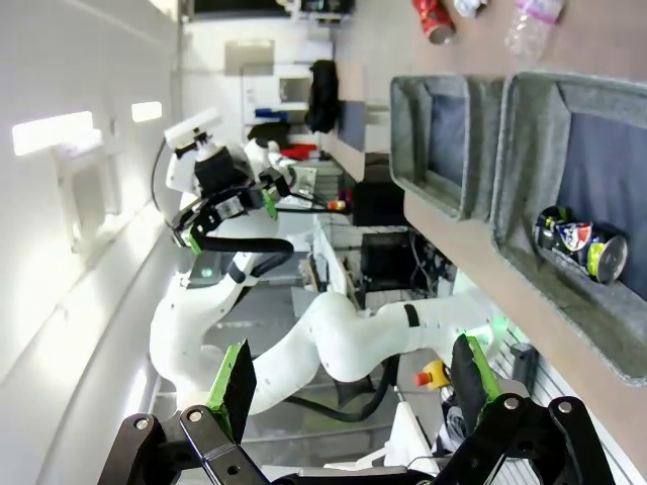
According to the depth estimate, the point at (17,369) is 1.42 m from the camera.
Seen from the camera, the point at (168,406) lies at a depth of 3.17 m.
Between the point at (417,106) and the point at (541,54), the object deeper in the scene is the point at (417,106).
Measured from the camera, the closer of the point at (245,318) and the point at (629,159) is the point at (629,159).
